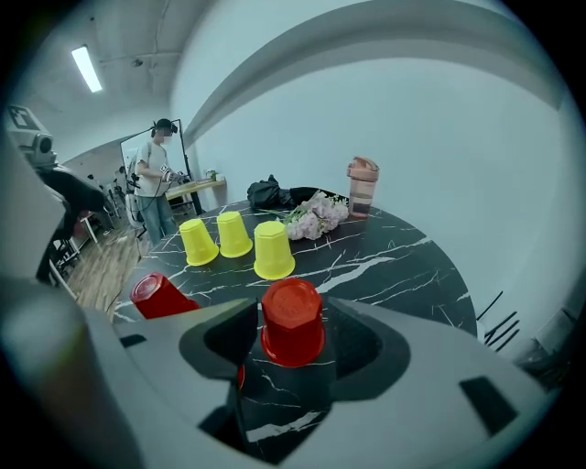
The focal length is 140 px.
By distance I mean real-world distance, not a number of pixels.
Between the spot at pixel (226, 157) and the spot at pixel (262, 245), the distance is 133 cm.
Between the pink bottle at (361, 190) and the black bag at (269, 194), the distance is 31 cm.
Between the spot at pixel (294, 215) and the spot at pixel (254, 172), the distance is 82 cm.
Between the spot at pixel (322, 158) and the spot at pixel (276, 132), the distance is 35 cm.
